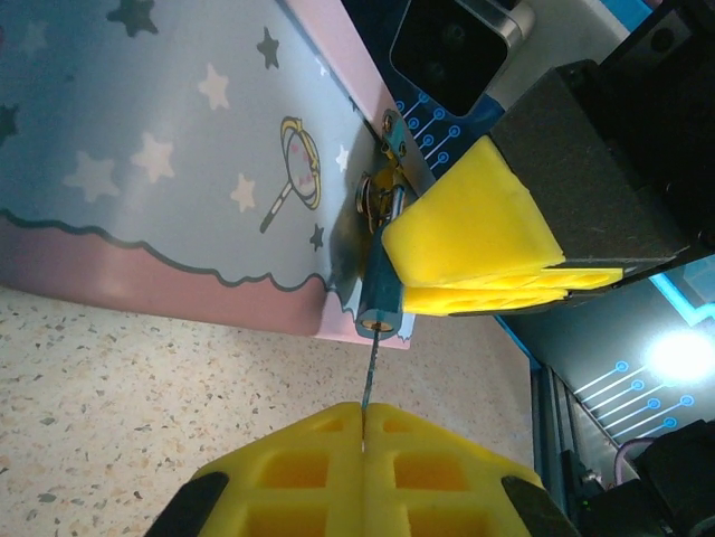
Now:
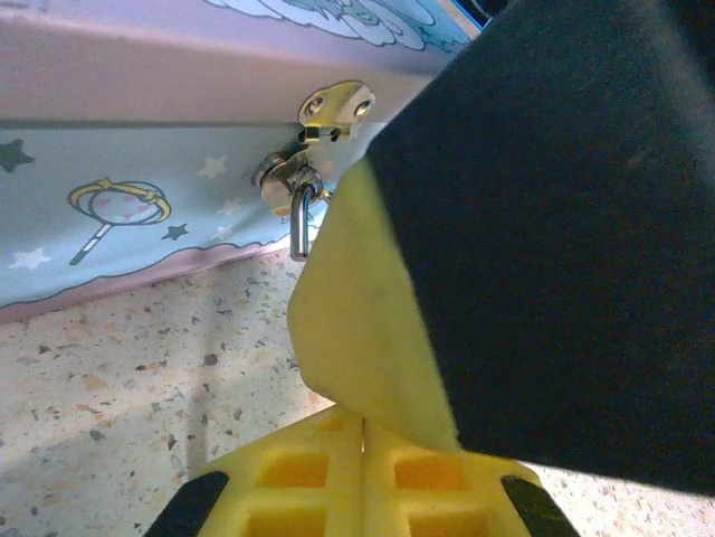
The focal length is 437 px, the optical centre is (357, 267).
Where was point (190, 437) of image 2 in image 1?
out of view
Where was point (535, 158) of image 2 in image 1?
out of view
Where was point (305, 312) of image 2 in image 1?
moved
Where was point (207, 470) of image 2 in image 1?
on the gripper
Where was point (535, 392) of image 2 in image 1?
out of view
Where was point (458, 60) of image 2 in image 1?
moved
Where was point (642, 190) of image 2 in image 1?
out of view
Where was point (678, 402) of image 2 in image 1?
out of view
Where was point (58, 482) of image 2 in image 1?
out of view
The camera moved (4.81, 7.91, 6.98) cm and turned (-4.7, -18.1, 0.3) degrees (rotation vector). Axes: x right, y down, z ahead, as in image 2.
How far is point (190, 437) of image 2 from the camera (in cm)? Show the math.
Same point in image 1: out of view, so can't triangulate
Depth ≈ 10.2 cm
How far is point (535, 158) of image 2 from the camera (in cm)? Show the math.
Same point in image 1: out of view, so can't triangulate
Depth ≈ 4.0 cm
